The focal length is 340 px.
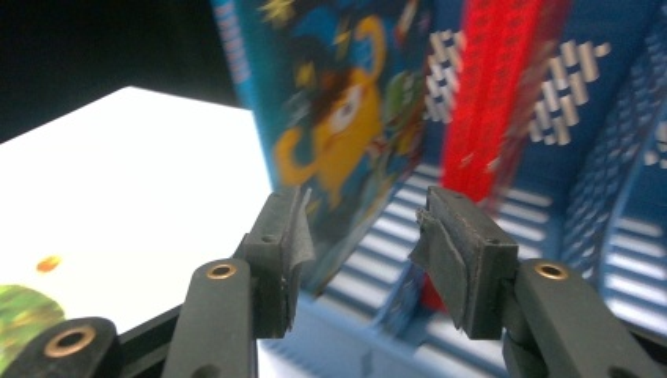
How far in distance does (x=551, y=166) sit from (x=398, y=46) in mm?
185

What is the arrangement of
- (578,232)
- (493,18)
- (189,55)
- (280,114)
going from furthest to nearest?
(189,55) > (578,232) > (280,114) > (493,18)

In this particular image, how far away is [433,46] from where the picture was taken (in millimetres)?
305

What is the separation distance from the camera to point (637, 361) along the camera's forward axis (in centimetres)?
4.6

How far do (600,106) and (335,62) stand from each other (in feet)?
0.73

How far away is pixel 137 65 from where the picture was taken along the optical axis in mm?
1326

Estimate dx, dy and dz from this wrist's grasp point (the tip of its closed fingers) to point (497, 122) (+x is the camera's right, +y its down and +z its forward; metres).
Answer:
(0.060, -0.034, 0.029)

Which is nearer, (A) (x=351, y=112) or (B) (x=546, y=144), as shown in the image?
(A) (x=351, y=112)

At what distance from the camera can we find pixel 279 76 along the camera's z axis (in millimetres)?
155

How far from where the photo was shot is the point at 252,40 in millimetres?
136

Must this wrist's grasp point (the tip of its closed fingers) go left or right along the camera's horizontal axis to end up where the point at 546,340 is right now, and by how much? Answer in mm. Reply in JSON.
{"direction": "right", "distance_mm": 25}

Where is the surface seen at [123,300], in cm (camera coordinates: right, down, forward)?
(-16.7, 8.9, 27.1)

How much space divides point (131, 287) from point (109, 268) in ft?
0.12

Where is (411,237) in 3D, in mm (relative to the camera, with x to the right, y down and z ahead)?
(68, 42, 297)

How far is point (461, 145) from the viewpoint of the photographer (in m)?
0.15

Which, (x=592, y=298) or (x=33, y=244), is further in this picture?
(x=33, y=244)

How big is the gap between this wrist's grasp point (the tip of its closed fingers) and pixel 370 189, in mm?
170

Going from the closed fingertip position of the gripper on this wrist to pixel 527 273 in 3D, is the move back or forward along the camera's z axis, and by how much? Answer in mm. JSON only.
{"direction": "back", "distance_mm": 48}

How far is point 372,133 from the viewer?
252 millimetres

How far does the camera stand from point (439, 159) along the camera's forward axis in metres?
0.37

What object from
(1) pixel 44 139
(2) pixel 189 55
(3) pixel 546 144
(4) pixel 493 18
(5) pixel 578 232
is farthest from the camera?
(2) pixel 189 55

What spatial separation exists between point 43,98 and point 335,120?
1307 mm

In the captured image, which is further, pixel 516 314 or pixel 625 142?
pixel 625 142

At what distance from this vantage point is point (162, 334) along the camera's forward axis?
0.06 meters

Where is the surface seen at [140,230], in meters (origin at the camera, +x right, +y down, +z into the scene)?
(-0.186, 0.040, 0.329)

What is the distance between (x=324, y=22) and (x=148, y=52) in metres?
1.46
